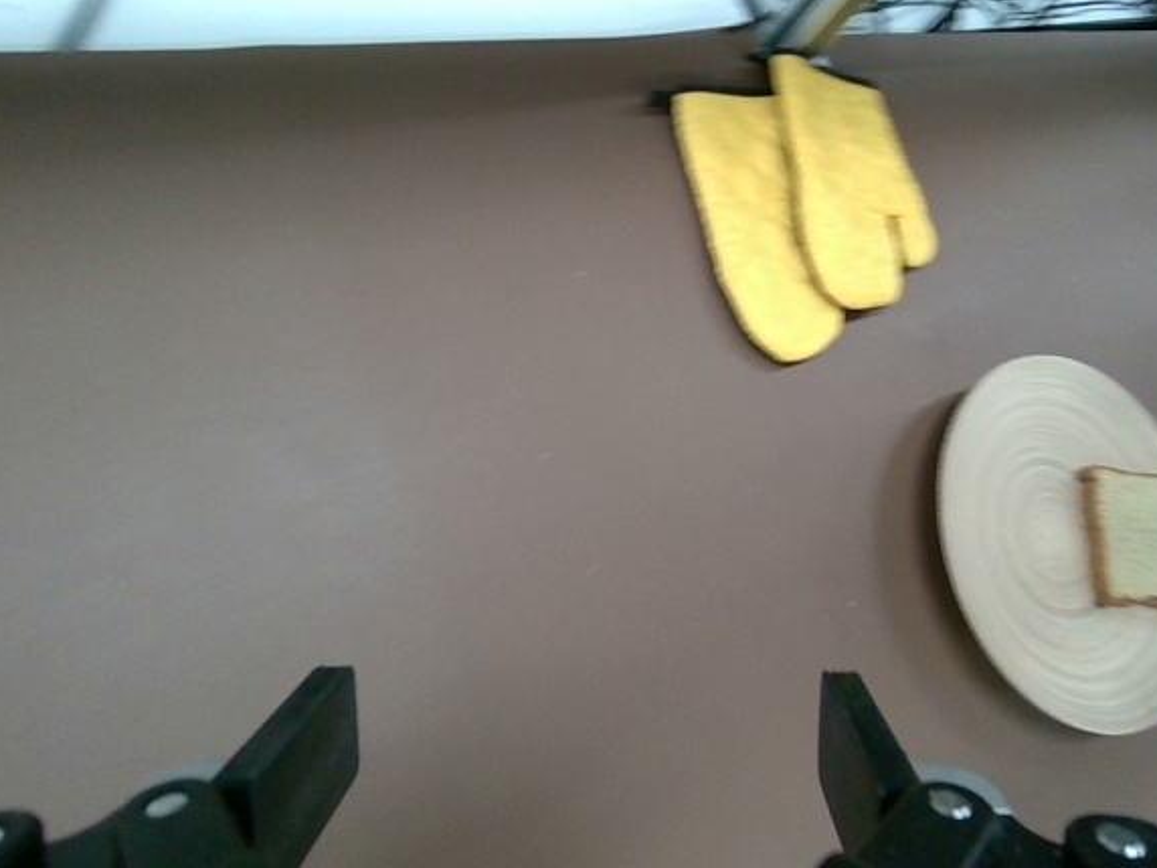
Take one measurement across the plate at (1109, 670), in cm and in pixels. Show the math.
True size ~ 30.4 cm
Edges: (1031, 356), (1110, 734)
Size in pixels = sqrt((1110 - 1031)**2 + (734 - 356)**2) = 386 px
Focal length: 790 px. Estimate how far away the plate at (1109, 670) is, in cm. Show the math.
Distance = focal length * true size / size in pixels = 790 * 30.4 / 386 = 62.2 cm
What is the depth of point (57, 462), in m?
0.388
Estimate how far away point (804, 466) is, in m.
0.576
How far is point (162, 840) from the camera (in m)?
0.096
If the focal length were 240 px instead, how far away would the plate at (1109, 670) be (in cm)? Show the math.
Distance = focal length * true size / size in pixels = 240 * 30.4 / 386 = 18.9 cm
